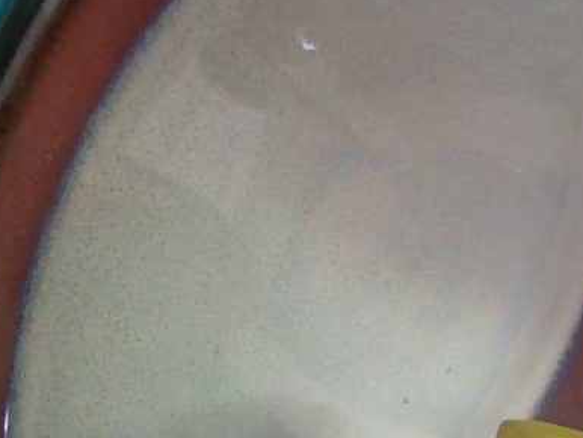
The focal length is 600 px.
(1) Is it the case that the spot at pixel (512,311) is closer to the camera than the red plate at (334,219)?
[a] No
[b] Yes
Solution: a
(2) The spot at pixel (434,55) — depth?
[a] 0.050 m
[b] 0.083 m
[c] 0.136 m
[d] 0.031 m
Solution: c
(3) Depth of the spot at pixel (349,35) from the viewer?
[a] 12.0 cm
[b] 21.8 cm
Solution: a
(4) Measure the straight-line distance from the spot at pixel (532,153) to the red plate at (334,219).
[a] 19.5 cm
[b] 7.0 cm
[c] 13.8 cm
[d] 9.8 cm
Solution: b
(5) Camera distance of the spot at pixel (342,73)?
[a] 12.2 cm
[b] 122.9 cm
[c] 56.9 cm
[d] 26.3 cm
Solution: a
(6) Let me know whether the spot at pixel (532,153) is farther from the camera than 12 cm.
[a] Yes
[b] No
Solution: a
